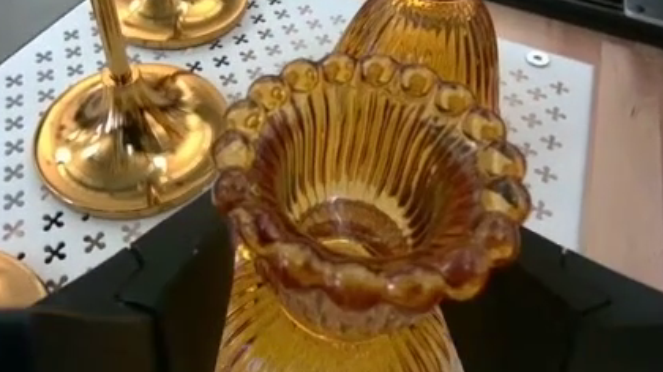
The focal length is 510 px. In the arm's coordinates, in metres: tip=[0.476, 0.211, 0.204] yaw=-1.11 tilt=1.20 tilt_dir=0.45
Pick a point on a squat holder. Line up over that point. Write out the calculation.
Squat holder: pixel (367, 205)
Where the gripper would land: (331, 206)
Error right in the picture: about 0.005 m
Error up in the picture: about -0.013 m
Picture right, in the arm's axes = (cos(yaw), sin(yaw)) = (cos(-1.11), sin(-1.11)) = (0.445, -0.896)
Picture up, in the arm's axes = (-sin(yaw), cos(yaw)) = (0.896, 0.445)
Move = error right * picture right + error up * picture up = 0.005 * (0.445, -0.896) + (-0.013) * (0.896, 0.445) = (-0.009, -0.010) m
Target = tip + move = (0.476, 0.211) + (-0.009, -0.010) = (0.467, 0.201) m
Length of the move = sqrt((-0.009)^2 + (-0.010)^2) = 0.013 m
Lined up already (within 0.02 m)? 0.013 < 0.02, so yes
